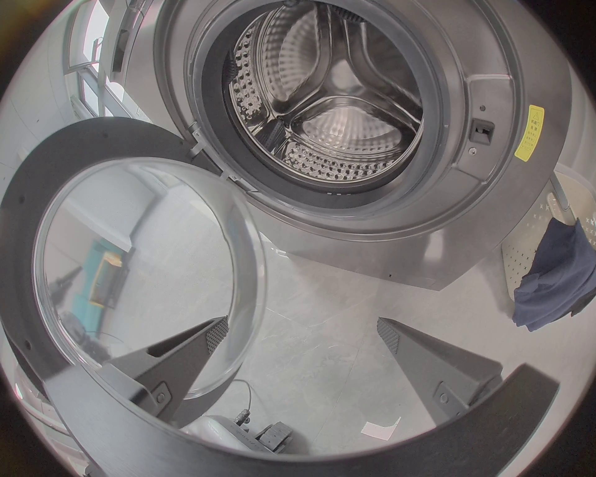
Along the viewing direction, how far away is the spot at (179, 308)?
a: 431 mm
b: 796 mm
c: 233 mm
b: 796 mm
Depth of the spot at (277, 120) from the viewer?
a: 434 mm
b: 775 mm
a: 434 mm
depth from camera for the spot at (349, 264)
a: 182 mm
b: 472 mm
c: 293 mm
b: 472 mm
